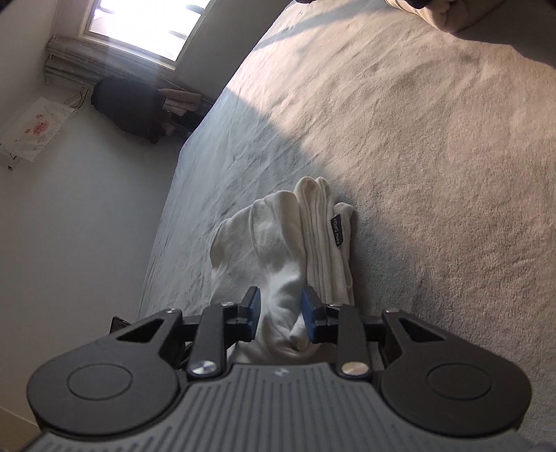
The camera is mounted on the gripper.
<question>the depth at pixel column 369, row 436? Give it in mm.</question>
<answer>35 mm.</answer>
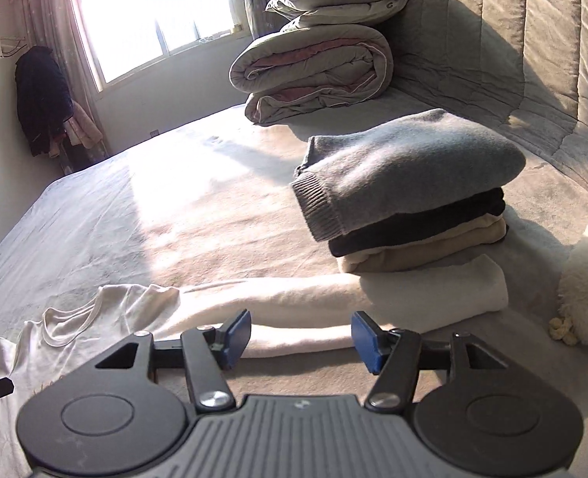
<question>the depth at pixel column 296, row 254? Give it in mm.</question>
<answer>338 mm.</answer>
